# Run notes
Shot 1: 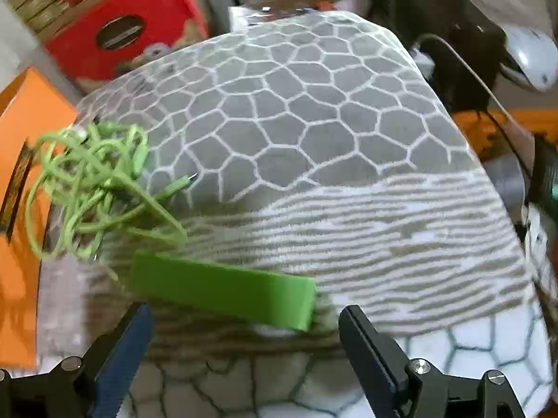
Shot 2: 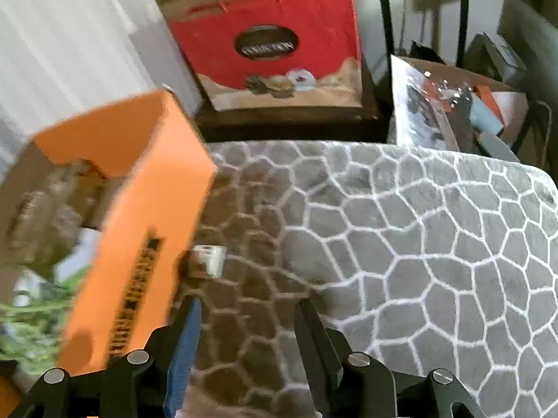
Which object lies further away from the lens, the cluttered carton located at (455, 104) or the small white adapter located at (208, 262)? the cluttered carton
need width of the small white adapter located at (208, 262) 2.7 cm
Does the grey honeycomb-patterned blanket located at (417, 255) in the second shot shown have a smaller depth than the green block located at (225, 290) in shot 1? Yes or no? no
